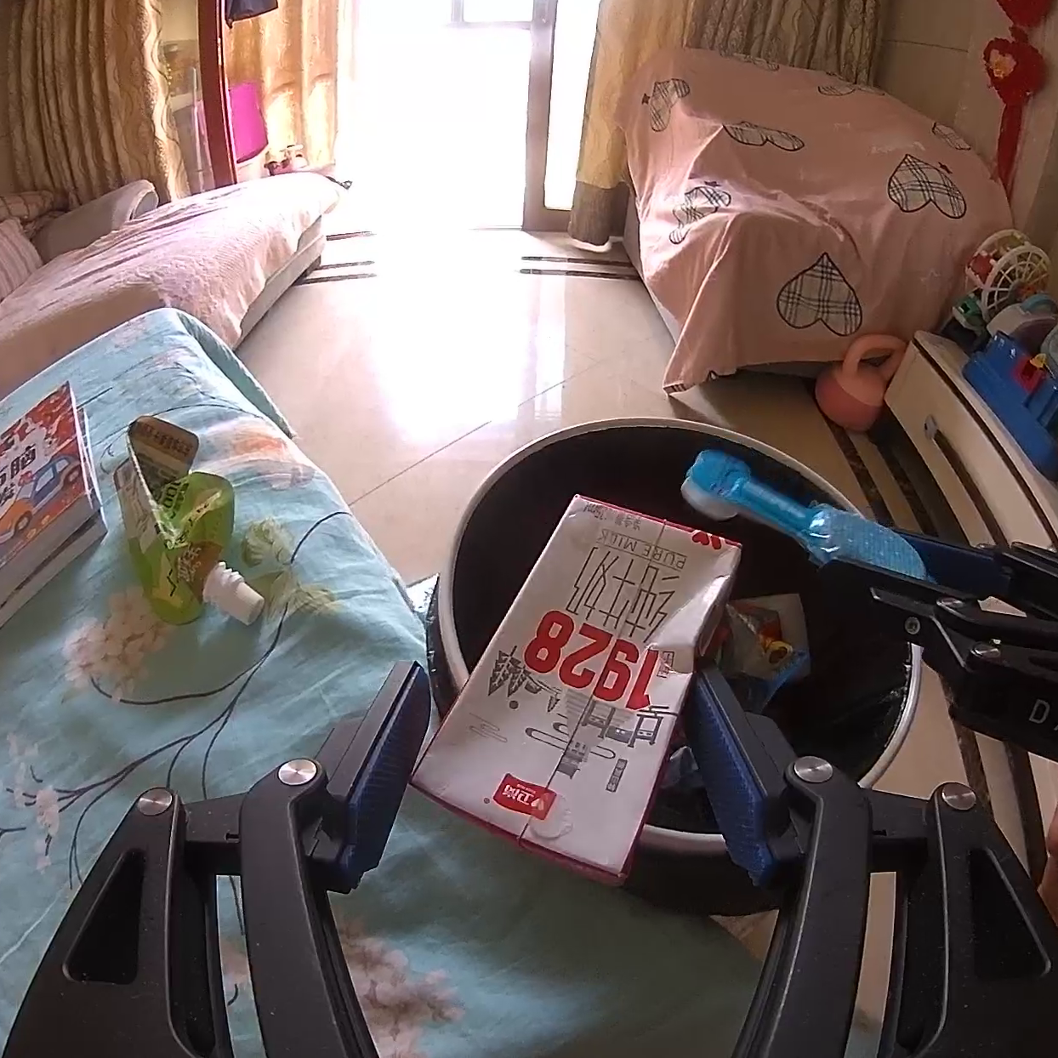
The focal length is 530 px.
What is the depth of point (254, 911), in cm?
4.4
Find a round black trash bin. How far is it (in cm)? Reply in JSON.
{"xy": [851, 710], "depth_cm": 20.0}
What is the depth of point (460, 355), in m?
1.212
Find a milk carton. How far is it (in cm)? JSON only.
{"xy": [548, 748], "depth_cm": 9.3}
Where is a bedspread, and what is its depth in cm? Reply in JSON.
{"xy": [544, 936], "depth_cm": 13.2}
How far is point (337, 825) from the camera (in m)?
0.066
